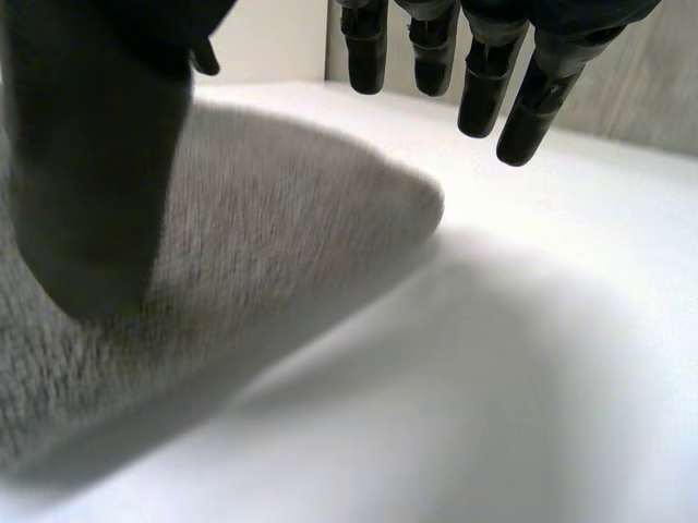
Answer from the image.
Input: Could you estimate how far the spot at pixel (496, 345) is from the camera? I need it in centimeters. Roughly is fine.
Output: It's 19 cm away.
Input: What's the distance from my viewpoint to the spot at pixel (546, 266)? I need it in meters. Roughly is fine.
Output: The camera is 0.25 m from the spot at pixel (546, 266).
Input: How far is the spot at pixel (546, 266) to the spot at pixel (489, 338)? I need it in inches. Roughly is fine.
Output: That's roughly 3 in.
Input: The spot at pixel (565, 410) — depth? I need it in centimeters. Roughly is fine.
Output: Looks like 16 cm.
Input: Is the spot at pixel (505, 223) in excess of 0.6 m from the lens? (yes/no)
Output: No.
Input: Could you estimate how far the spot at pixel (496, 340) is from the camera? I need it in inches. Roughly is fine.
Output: 8 in or so.
